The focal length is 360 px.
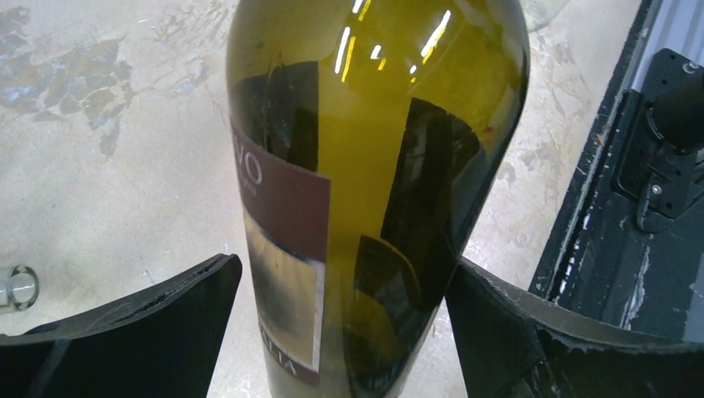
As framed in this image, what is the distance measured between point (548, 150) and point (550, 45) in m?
0.134

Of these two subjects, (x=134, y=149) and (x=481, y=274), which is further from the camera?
(x=134, y=149)

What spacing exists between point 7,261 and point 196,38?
0.238 m

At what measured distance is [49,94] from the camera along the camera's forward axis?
30.1 centimetres

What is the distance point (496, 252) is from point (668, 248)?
170 millimetres

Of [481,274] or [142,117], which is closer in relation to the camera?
[481,274]

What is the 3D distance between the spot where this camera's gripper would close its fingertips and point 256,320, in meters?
0.156

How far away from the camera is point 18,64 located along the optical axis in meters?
0.305

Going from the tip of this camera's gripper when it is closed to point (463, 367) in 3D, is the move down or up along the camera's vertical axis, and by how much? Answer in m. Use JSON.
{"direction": "down", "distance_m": 0.032}

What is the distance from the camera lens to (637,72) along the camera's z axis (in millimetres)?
397

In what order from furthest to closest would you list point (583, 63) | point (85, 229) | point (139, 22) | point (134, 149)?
point (583, 63)
point (139, 22)
point (134, 149)
point (85, 229)

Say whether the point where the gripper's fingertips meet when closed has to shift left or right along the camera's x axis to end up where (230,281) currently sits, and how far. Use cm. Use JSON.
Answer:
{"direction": "left", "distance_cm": 4.3}

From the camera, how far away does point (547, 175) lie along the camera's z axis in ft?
1.137

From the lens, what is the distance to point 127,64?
1.045ft

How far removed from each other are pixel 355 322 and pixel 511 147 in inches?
11.87

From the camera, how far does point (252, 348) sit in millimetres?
266

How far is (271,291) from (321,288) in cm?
2.0

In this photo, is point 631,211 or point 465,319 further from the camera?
point 631,211

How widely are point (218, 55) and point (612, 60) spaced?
1.405 feet

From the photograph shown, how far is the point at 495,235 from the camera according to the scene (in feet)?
1.051

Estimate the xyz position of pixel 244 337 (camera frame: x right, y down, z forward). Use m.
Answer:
(-0.085, 0.102, 0.267)

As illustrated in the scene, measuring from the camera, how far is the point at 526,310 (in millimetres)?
86

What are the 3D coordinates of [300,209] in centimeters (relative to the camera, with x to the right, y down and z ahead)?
(-1.3, 0.2, 8.3)

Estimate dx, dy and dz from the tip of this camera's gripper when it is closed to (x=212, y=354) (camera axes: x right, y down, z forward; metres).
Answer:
(-0.042, 0.028, -0.026)

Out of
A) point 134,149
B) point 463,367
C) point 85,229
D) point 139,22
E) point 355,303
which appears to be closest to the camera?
point 355,303

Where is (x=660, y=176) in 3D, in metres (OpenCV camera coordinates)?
(0.301, -0.026, 0.351)

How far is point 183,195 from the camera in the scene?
29.2 centimetres
